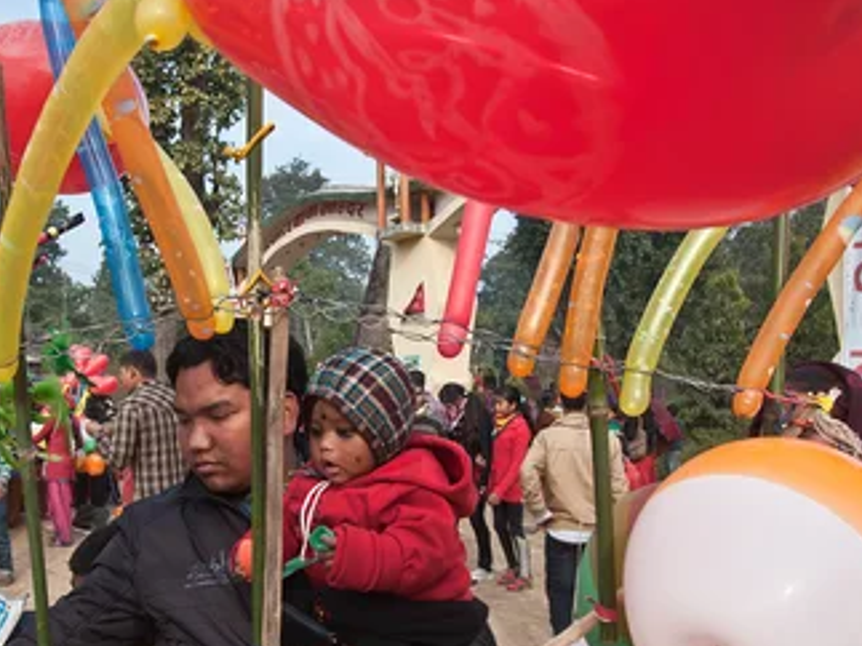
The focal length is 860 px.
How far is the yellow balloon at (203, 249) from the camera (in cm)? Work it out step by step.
Opposite edges: (164, 150), (217, 333)
Real size ≈ 25.0 cm
Size in pixels = √((217 − 164)² + (333 − 150)²) = 191 px
Distance from the camera = focal length × real size / size in pixels = 860 × 25.0 / 191 = 112.6 cm
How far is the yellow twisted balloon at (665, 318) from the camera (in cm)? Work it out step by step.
Opposite edges: (706, 227), (621, 412)
Real size ≈ 31.0 cm
Size in pixels = √((706 − 621)² + (412 − 227)²) = 204 px
Distance from the camera = focal length × real size / size in pixels = 860 × 31.0 / 204 = 130.7 cm
